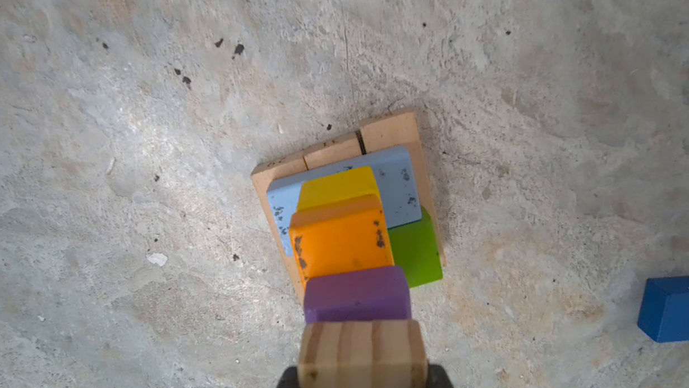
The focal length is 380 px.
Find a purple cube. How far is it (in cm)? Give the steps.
Pixel: (357, 296)
Edge pixels: (305, 297), (409, 292)
Span in the image = sqrt((409 - 305)**2 + (297 - 292)**2) = 104 px
Physical span ~ 2.9 cm
Distance from the camera = focal length * physical span / span in the image = 380 * 2.9 / 104 = 10.6 cm
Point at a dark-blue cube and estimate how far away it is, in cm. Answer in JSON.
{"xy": [678, 298], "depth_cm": 20.5}
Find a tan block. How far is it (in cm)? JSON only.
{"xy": [360, 359], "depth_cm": 8.6}
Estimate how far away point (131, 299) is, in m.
0.19
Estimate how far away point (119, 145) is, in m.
0.17
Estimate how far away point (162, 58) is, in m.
0.16
